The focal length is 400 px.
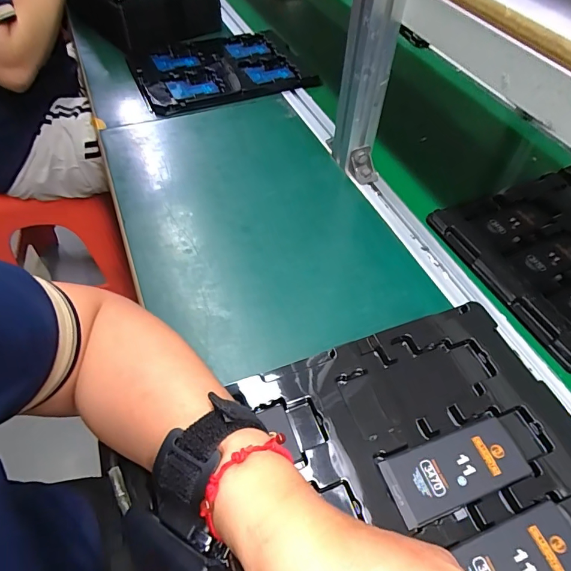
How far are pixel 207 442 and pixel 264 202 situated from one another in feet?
1.175

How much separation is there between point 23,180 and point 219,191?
1.735ft

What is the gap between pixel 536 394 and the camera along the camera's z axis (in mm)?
311

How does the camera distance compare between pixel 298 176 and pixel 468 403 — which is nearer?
pixel 468 403

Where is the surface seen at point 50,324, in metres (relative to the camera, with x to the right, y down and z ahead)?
(-0.143, 0.023, 0.245)

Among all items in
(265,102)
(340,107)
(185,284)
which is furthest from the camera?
(265,102)

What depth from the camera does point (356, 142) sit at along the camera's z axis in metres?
0.521

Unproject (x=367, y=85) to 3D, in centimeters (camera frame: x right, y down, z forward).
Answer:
(9.4, -23.0, 46.5)

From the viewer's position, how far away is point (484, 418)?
11.90 inches

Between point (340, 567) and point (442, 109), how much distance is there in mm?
621

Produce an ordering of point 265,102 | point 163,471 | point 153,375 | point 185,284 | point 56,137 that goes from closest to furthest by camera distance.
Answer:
point 163,471
point 153,375
point 185,284
point 265,102
point 56,137

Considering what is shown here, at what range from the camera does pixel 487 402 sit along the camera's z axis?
30.9 cm

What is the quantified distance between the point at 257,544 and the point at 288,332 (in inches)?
9.71

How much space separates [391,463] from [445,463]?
0.038 meters

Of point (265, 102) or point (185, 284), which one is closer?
point (185, 284)

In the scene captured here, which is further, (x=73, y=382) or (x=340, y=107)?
(x=340, y=107)

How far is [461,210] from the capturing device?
49.3cm

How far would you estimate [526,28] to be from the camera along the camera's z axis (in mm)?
310

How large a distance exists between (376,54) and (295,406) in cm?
37.6

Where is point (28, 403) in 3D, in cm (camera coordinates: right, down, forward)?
(-15.3, 7.0, 24.1)

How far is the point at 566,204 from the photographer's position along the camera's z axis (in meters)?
0.509

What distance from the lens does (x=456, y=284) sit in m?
0.453

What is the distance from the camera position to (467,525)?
0.262 m
